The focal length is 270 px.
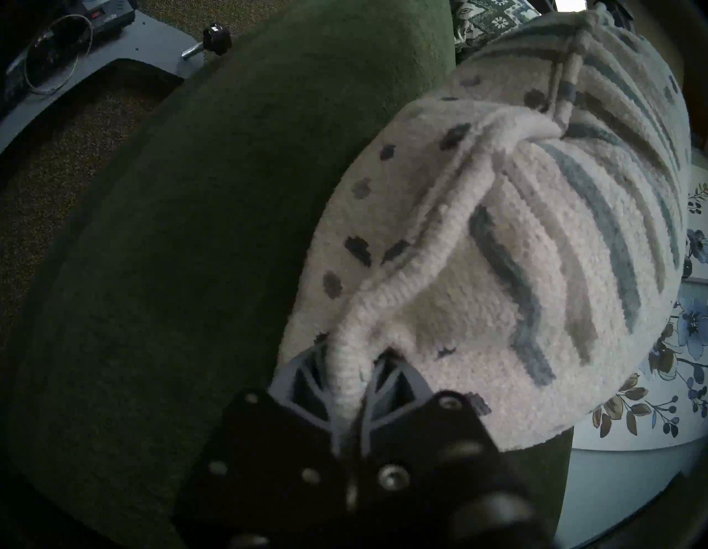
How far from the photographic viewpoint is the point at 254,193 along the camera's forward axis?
0.486 feet

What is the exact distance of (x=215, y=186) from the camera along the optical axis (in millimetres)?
144

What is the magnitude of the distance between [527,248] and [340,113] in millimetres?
173

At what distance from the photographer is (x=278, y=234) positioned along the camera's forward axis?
0.146m

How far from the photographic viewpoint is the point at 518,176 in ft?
0.288

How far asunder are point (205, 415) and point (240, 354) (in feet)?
0.091

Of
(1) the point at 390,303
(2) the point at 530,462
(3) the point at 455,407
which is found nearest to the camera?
(3) the point at 455,407

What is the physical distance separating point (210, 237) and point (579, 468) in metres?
1.221

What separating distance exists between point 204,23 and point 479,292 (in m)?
0.840

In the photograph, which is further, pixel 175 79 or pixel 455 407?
pixel 175 79

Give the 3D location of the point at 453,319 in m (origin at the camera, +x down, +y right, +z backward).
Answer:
(0.016, 0.036, -0.095)

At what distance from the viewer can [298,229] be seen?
0.153 meters

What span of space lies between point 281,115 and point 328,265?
0.129m

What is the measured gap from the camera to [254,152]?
159mm

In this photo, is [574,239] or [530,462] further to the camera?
[530,462]

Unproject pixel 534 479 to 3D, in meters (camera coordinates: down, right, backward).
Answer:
(0.447, 0.394, -0.486)

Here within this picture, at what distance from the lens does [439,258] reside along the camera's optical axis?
0.093 meters

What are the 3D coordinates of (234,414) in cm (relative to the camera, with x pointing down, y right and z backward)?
(3.8, -3.3, -7.0)

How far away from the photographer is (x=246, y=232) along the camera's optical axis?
13.8cm

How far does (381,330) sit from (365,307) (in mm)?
11

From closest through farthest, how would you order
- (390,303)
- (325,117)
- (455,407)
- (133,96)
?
1. (455,407)
2. (390,303)
3. (325,117)
4. (133,96)

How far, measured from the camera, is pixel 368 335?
0.311 ft

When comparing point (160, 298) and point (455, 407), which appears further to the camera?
point (160, 298)
